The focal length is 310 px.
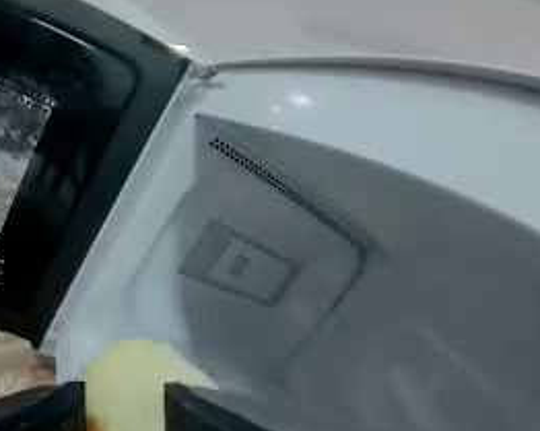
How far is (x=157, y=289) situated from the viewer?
0.804 feet

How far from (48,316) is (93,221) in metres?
0.088

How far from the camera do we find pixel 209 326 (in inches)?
11.62

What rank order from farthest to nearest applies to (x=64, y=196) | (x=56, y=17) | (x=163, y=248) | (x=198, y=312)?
(x=198, y=312)
(x=163, y=248)
(x=64, y=196)
(x=56, y=17)

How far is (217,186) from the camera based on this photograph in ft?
0.723

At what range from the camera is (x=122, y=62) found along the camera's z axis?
158mm

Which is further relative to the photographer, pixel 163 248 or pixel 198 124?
pixel 163 248

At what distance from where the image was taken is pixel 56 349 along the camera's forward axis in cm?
18.1

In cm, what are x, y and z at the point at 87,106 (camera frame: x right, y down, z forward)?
(-10.2, -6.8, 15.7)

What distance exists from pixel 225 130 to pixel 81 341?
0.173 meters

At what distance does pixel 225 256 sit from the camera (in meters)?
0.276

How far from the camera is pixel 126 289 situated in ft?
0.672

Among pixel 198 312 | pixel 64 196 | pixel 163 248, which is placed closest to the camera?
pixel 64 196

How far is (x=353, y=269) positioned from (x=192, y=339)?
0.182 metres

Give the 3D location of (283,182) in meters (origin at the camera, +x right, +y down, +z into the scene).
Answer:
(0.010, -0.024, 0.242)

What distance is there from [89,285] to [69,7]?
0.181m

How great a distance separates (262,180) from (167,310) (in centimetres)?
13.6

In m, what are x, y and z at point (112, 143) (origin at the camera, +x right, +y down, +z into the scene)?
(-0.092, -0.046, 0.171)

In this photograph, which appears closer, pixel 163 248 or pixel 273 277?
pixel 163 248

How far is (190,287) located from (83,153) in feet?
0.506

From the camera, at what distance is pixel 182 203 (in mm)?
202

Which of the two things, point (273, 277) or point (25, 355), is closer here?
point (25, 355)

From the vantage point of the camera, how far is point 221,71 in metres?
0.173
